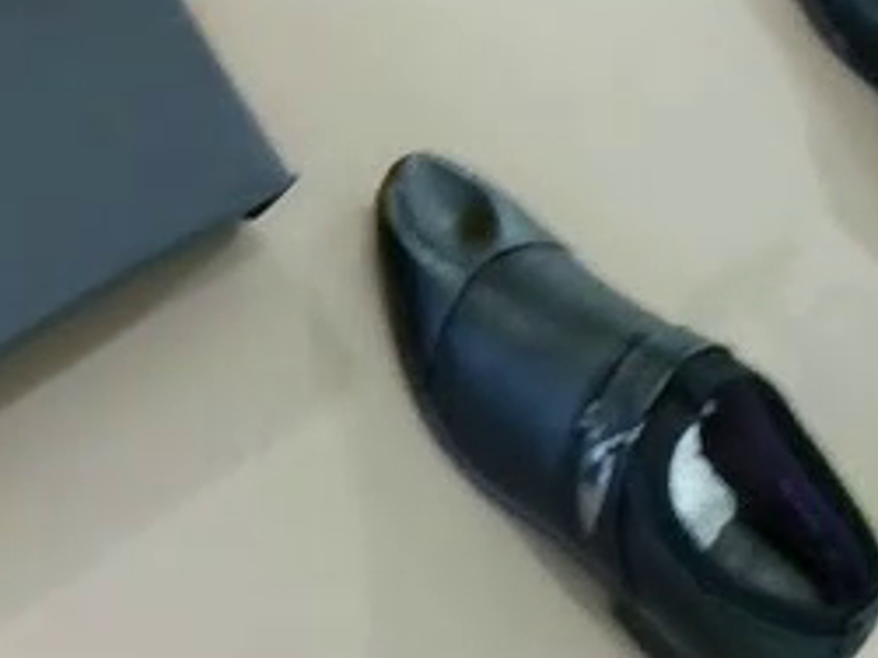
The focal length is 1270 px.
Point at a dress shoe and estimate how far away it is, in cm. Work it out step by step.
Position in the image: (610, 425)
Edge pixels: (518, 515), (696, 337)
Size in pixels = sqrt((696 - 518)^2 + (515 - 337)^2) = 252 px
True size: about 9.8 cm
Depth = focal length * true size / size in pixels = 1270 * 9.8 / 252 = 49.4 cm
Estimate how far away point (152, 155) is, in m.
0.442
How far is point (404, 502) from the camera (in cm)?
50.2
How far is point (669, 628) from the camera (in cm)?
48.0
